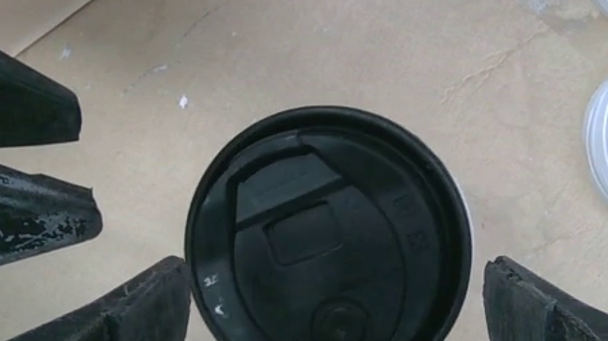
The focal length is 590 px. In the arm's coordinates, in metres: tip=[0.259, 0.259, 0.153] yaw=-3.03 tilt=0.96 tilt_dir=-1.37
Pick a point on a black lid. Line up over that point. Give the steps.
Black lid: at (329, 233)
Where the gripper would land: (342, 266)
Error right in the picture ≈ -0.004 m
Error up in the picture ≈ 0.010 m
Picture right, in the arm's axes = (cos(yaw), sin(yaw)) = (cos(-3.03), sin(-3.03)) = (-0.994, -0.111)
Picture up, in the arm's axes = (-sin(yaw), cos(yaw)) = (0.111, -0.994)
Move = error right · picture right + error up · picture up = -0.004 · (-0.994, -0.111) + 0.010 · (0.111, -0.994) = (0.005, -0.009) m
Target = tip + move = (0.259, 0.259) + (0.005, -0.009) = (0.264, 0.250) m
Length of the move = √(0.005² + (-0.009)²) = 0.010 m
Lined up before moving (within 0.02 m)? 0.010 < 0.02, so yes
